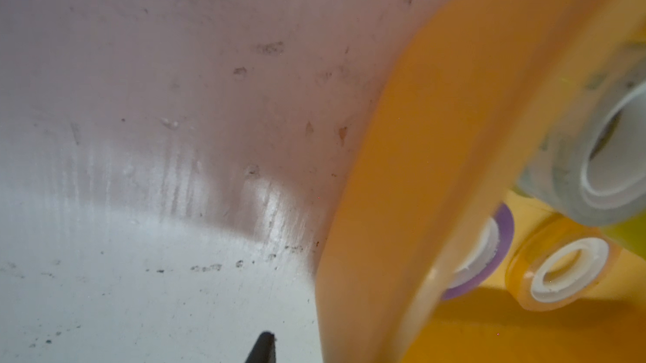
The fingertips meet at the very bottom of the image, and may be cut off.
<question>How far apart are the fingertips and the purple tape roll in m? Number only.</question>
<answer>0.09</answer>
